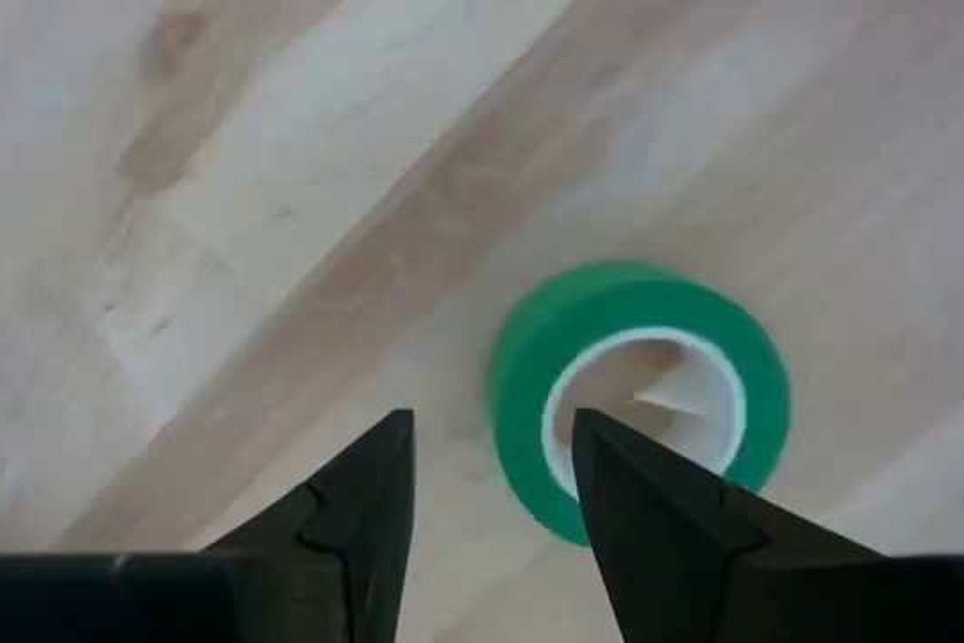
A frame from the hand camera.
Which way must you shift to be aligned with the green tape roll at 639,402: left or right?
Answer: right
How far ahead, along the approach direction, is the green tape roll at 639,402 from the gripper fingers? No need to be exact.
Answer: 1 in
